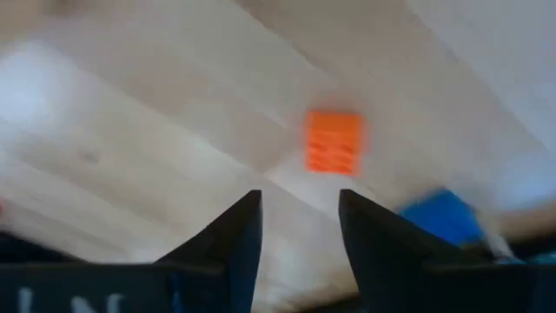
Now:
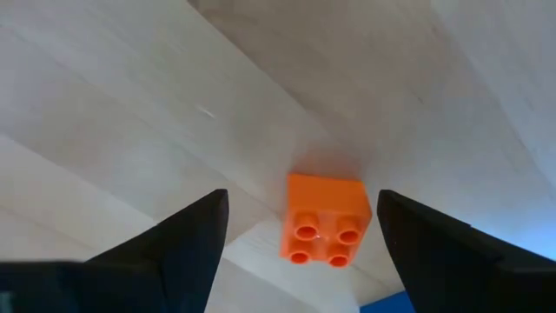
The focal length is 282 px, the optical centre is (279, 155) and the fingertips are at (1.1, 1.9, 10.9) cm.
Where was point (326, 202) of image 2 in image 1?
[334, 129]
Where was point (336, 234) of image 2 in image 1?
[341, 150]
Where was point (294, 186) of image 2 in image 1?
[312, 120]
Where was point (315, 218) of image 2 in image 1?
[327, 140]
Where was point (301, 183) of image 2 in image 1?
[317, 117]
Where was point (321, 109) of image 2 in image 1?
[327, 65]
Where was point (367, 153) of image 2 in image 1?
[359, 92]
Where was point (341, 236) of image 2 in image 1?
[345, 152]
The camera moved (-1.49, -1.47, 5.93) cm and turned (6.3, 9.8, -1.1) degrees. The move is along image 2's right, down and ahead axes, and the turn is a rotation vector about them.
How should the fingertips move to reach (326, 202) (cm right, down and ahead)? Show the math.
Match in image 1: (334, 129)
Lens distortion: small
With the camera's turn undone = (334, 129) rotated by (-6.3, -9.8, 1.1) degrees = (285, 161)
Shift in x = 285 - 326 = -41 px
Pixels from centre = 285 - 279 = 6 px
Depth = (focal length * move right - pixels from centre * move ahead) / shift = (282 * (-1.49) - 6 * 5.93) / (-41) = (-420.18 - 35.58) / (-41) = -455.76 / (-41) = 11.1 cm
Right of the camera = (x - centre x) * depth / focal length = (326 - 279) * 11.1 / 282 = 1.8 cm
Down from the camera = (y - centre y) * depth / focal length = (202 - 155) * 11.1 / 282 = 1.8 cm
From the fingertips = (right, down, depth) - fingertips = (1.8, 1.8, 11.1) - (1.1, 1.9, 10.9) = (0.7, -0.1, 0.2) cm
Would closing now pinch that exact spot? yes
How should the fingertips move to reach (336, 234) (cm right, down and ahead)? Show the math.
Match in image 1: (341, 150)
Lens distortion: small
With the camera's turn undone = (341, 150) rotated by (-6.3, -9.8, 1.1) degrees = (292, 182)
Shift in y = 182 - 234 = -52 px
Pixels from centre = 182 - 155 = 27 px
Depth = (focal length * move down - pixels from centre * move ahead) / shift = (282 * (-1.47) - 27 * 5.93) / (-52) = (-414.54 - 160.11) / (-52) = -574.65 / (-52) = 11.1 cm
Right of the camera = (x - centre x) * depth / focal length = (336 - 279) * 11.1 / 282 = 2.2 cm
Down from the camera = (y - centre y) * depth / focal length = (234 - 155) * 11.1 / 282 = 3.1 cm
From the fingertips = (right, down, depth) - fingertips = (2.2, 3.1, 11.1) - (1.1, 1.9, 10.9) = (1.1, 1.2, 0.2) cm
Would closing now pinch that exact spot? maybe
